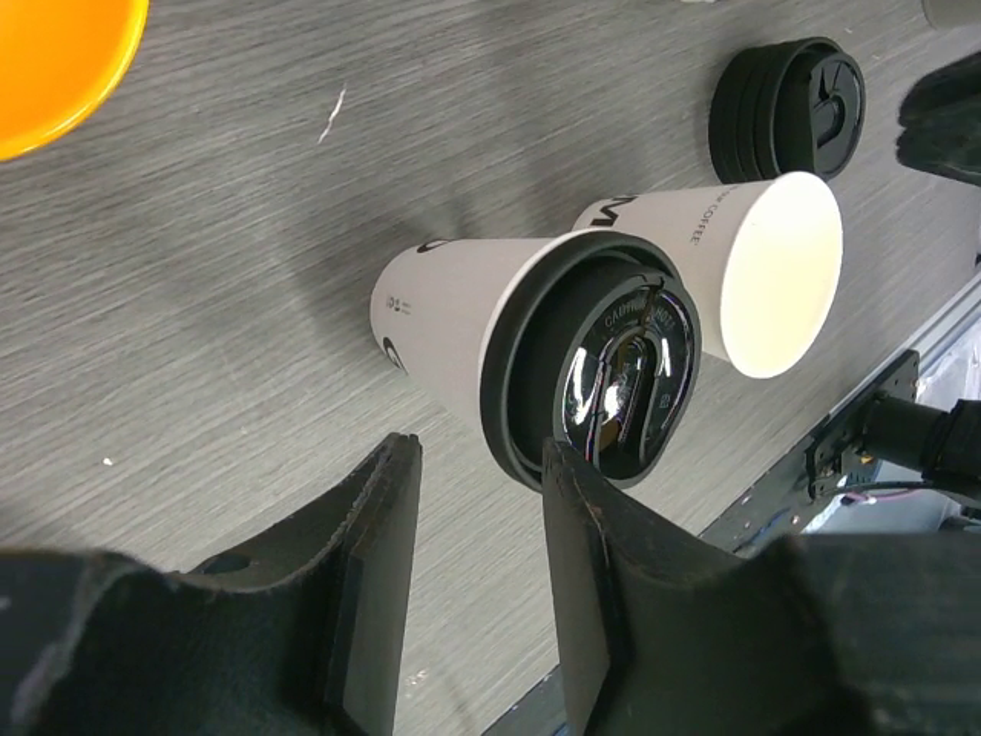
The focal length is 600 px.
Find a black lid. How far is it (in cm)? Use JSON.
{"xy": [788, 103], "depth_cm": 32.9}
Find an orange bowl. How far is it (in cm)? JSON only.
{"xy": [66, 49], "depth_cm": 15.4}
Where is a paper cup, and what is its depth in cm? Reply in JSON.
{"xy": [754, 249], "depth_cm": 24.3}
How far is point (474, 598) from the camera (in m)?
0.35
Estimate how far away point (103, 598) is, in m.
0.03
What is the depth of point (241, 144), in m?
0.22
